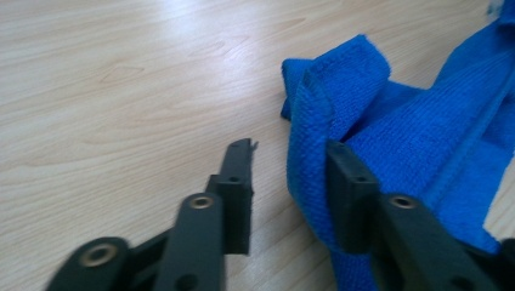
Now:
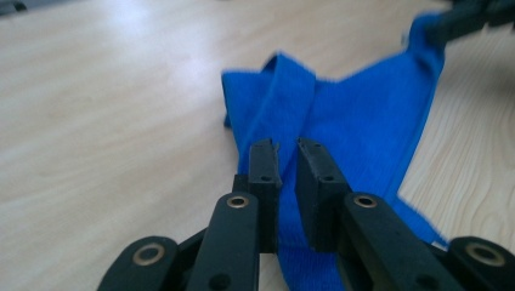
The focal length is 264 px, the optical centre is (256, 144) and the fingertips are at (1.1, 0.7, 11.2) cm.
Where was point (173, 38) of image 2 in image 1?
[232, 14]
